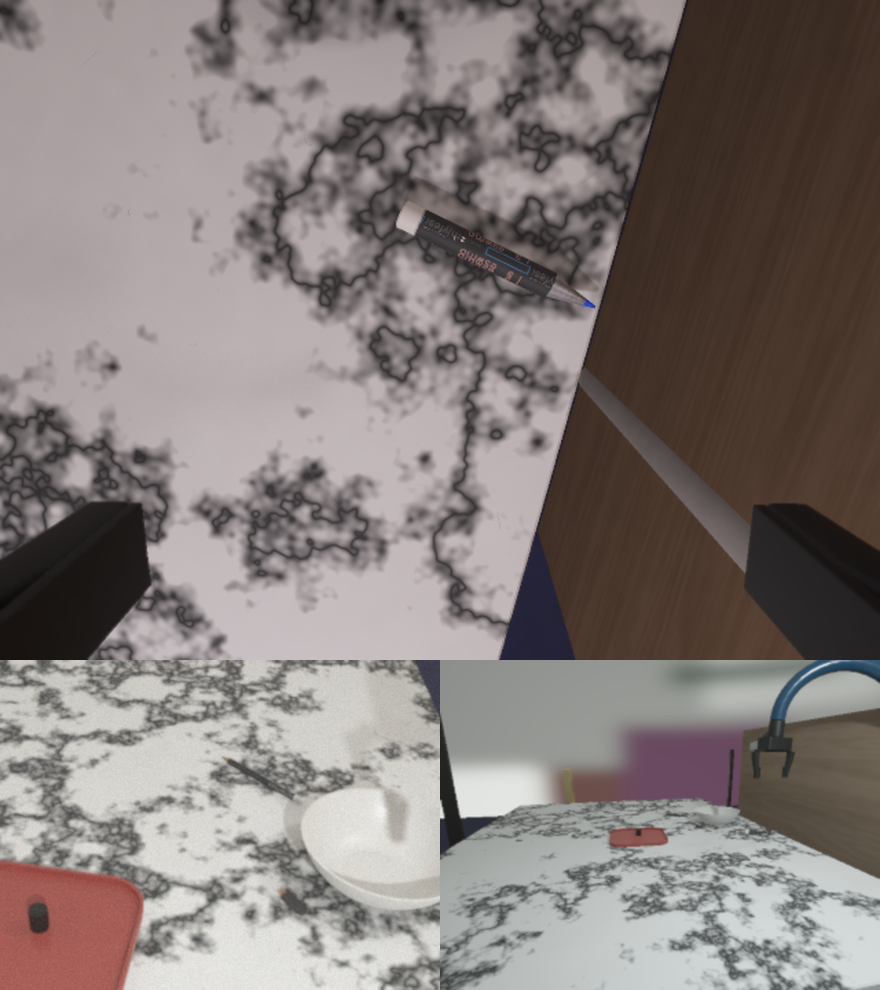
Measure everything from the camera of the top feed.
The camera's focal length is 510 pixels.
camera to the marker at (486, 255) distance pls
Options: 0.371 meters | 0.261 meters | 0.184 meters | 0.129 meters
0.261 meters
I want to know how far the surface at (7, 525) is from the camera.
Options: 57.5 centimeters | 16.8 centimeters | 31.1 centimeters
31.1 centimeters
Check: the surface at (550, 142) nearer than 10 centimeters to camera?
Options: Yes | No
No
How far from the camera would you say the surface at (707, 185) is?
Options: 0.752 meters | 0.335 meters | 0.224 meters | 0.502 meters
0.752 meters
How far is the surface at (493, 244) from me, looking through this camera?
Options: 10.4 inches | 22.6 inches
10.4 inches
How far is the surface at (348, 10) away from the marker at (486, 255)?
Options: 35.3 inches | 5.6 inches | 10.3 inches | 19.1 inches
5.6 inches
